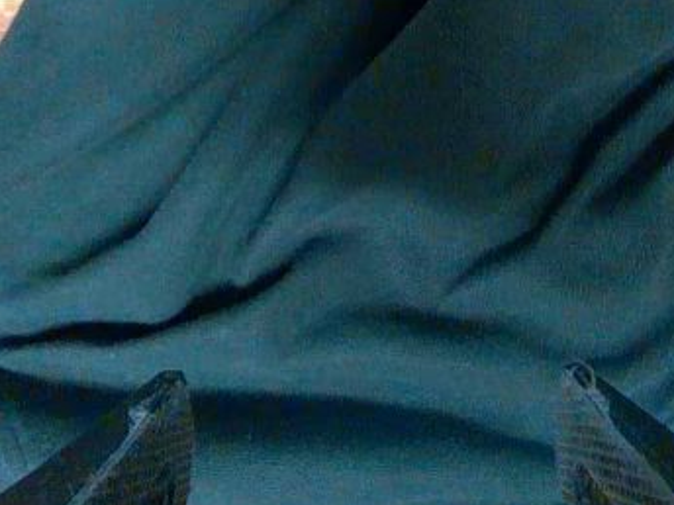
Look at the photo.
<question>The fabric at (441, 118): how far in front of the fingers, along the direction the hand points in cm? Tell me briefly.</question>
<answer>Close to 13 cm.</answer>
<question>Should the jaws be shifted right to match up with the fabric at (441, 118)? (yes/no)</question>
<answer>yes</answer>
